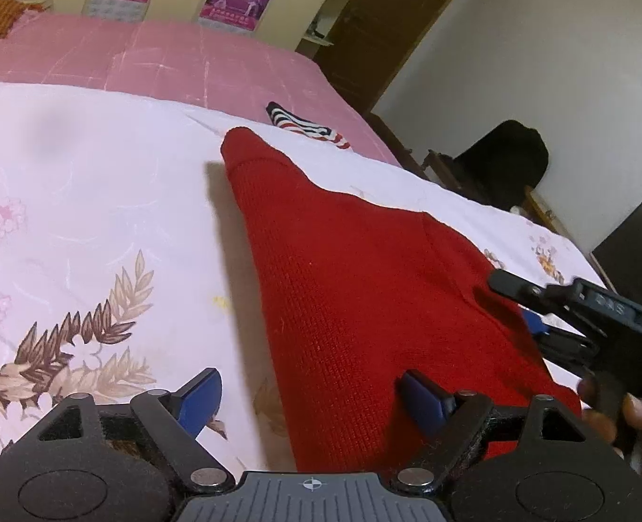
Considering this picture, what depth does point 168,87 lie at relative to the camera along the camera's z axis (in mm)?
797

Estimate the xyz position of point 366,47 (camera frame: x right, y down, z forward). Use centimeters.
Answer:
(41.3, -193.8, 276.2)

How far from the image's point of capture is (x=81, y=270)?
0.150 meters

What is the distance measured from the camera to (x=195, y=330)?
6.52 inches

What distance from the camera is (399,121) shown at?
3163mm

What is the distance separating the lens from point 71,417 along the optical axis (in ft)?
0.229

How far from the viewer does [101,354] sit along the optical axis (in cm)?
13.0

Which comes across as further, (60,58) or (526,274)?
(60,58)

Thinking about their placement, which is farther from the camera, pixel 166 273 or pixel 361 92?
pixel 361 92

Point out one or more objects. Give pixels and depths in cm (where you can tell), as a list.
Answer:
- dark chair (511, 162): 207.5 cm
- folded striped garment (308, 124): 98.9 cm
- red knitted garment (360, 285)
- white floral sheet (53, 200): 16.5 cm
- pink bedspread (147, 54): 92.1 cm

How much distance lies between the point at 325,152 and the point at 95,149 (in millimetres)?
231

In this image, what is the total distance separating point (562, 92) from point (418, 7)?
4.984ft

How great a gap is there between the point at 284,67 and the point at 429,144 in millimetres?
1829

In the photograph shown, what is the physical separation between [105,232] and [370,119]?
11.605 feet

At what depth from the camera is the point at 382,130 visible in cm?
328.4

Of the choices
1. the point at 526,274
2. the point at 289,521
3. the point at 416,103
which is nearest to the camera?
the point at 289,521

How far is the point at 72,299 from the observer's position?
5.44 inches

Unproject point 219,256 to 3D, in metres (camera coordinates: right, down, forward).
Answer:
(-0.060, -0.003, 0.205)
